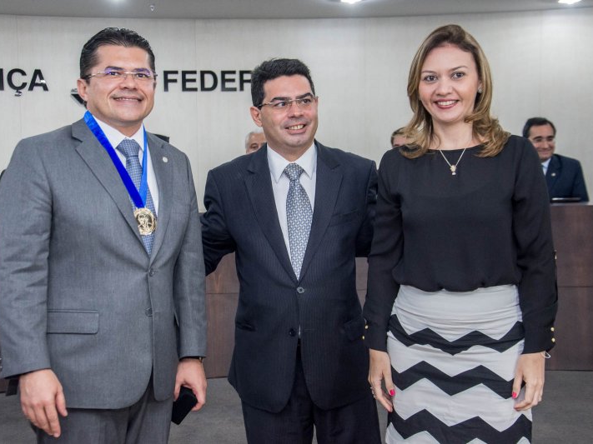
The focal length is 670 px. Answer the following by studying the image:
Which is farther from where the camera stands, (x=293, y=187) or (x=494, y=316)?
(x=293, y=187)

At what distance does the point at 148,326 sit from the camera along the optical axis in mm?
1919

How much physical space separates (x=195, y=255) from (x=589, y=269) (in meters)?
3.95

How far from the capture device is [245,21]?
26.8ft

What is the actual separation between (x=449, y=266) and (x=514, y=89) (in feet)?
22.5

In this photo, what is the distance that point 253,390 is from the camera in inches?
92.1

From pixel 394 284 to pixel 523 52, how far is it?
690 centimetres

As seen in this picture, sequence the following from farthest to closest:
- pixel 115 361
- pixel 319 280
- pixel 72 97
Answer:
pixel 72 97 → pixel 319 280 → pixel 115 361

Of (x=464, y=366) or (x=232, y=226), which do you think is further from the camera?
(x=232, y=226)

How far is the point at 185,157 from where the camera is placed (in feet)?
7.18

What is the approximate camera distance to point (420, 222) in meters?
1.96

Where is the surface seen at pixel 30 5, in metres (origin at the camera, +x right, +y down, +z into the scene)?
(-2.84, -2.31, 7.10)

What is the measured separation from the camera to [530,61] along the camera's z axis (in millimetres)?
8146

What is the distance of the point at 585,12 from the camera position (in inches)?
316

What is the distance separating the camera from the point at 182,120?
8.16 meters

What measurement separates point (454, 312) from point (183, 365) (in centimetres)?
85

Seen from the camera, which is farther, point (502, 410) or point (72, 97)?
point (72, 97)

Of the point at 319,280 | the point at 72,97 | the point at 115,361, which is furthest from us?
the point at 72,97

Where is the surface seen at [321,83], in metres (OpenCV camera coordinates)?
(0.31, -1.72, 8.32)

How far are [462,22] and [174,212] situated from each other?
6.99 m

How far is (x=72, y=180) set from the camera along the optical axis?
6.04ft

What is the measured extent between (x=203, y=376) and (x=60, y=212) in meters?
0.71

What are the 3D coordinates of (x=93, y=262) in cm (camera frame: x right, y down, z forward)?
(-56, 11, 184)
